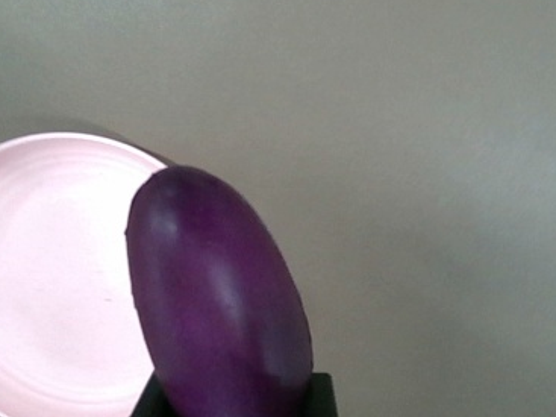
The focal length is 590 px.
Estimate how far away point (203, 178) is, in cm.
13.2
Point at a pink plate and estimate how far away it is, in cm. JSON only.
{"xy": [21, 285], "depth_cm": 37.2}
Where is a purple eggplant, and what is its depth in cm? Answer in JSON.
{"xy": [217, 297], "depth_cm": 12.3}
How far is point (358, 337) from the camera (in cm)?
39.4
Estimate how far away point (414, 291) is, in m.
0.39
